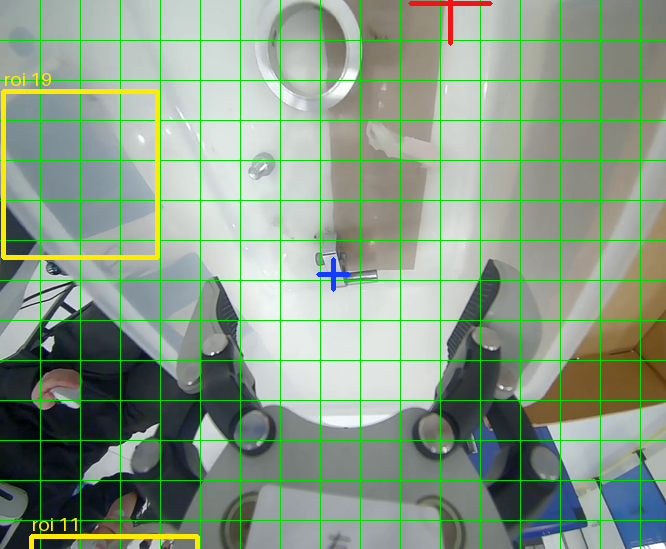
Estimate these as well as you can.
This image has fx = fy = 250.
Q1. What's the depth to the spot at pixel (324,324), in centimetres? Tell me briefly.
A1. About 25.1 centimetres.

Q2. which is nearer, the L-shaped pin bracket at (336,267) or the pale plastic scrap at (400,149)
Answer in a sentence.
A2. It's the pale plastic scrap.

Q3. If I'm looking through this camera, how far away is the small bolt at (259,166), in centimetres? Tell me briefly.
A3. 14.7 centimetres.

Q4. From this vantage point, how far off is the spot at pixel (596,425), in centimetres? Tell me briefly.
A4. Looks like 209.8 centimetres.

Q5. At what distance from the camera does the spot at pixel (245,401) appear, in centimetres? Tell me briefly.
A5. Estimated at 6.8 centimetres.

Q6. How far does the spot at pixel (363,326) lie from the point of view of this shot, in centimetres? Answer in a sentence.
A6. I'd estimate 25.2 centimetres.

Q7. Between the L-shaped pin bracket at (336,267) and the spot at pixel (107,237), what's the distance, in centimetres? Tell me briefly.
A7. Looks like 12.3 centimetres.

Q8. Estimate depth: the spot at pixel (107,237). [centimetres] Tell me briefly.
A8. Close to 9.3 centimetres.

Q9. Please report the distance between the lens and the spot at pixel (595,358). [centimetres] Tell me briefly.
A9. Around 27.0 centimetres.

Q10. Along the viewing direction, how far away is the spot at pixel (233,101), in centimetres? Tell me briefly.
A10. About 13.5 centimetres from the camera.

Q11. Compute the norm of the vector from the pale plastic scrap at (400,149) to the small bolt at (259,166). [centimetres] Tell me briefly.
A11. 8.4 centimetres or so.

